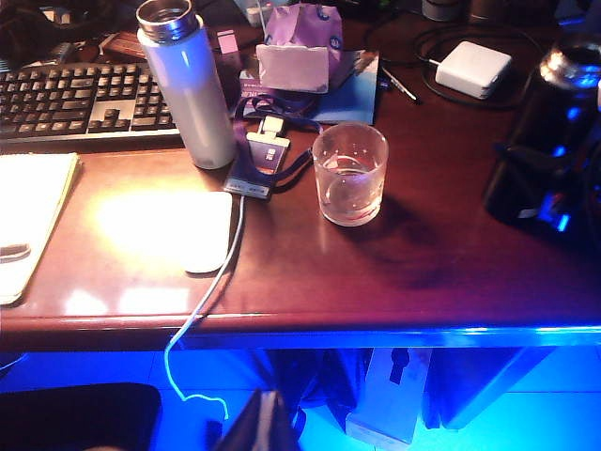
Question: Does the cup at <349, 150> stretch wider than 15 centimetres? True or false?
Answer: False

